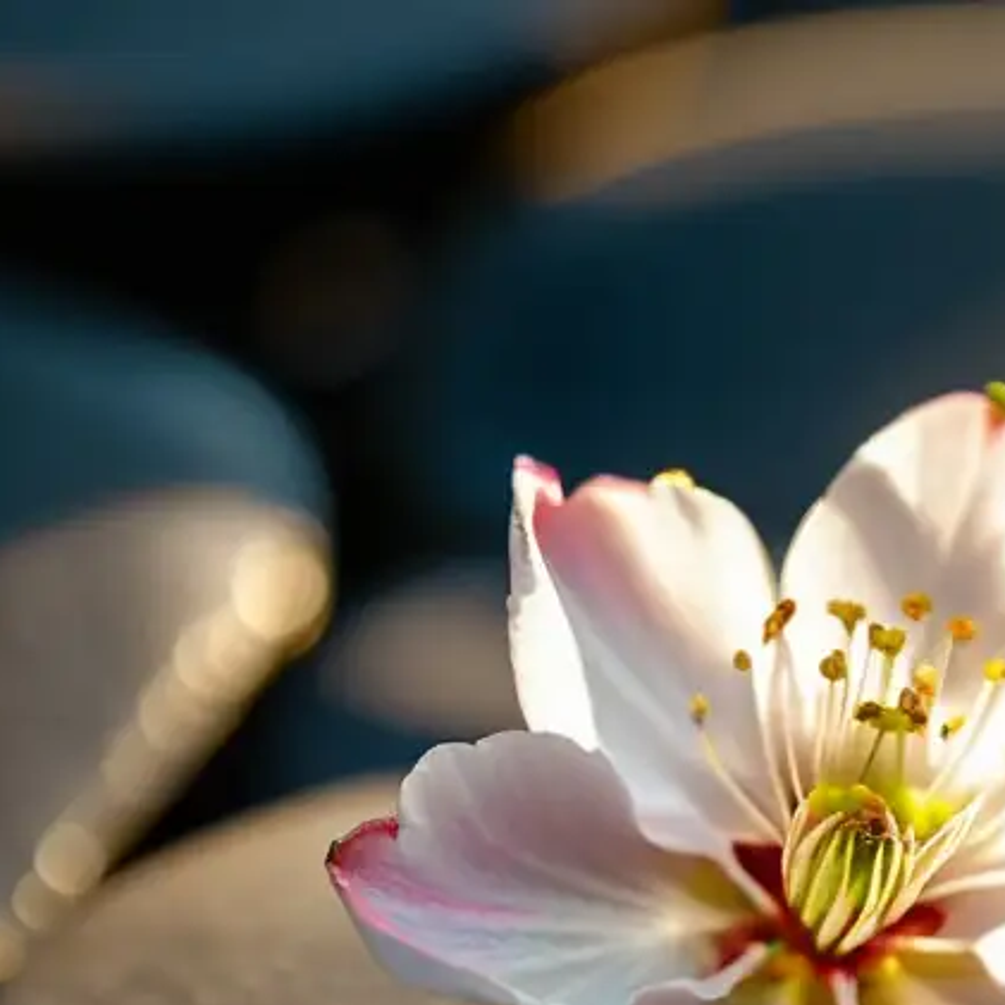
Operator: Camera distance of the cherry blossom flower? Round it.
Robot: 0.15 metres
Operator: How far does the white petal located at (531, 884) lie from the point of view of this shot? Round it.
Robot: 0.15 metres
